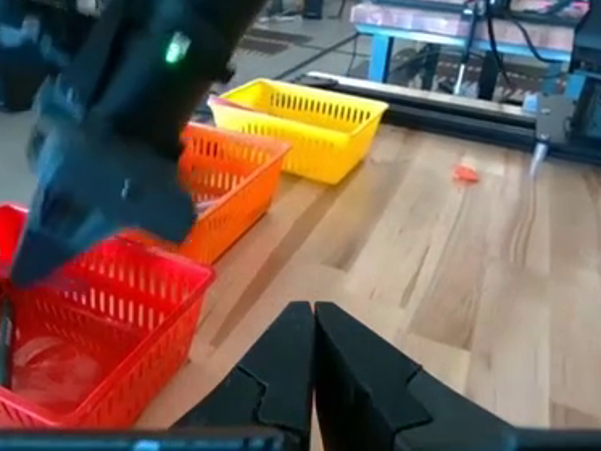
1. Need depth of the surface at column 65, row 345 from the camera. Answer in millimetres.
Roughly 283 mm
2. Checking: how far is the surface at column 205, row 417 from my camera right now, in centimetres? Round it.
Roughly 6 cm
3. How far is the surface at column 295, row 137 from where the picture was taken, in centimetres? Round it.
Roughly 48 cm
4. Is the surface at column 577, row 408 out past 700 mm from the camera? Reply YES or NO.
NO
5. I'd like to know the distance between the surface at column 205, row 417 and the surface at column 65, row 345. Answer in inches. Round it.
Roughly 10 in
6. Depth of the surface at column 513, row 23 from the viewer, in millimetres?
Roughly 1463 mm
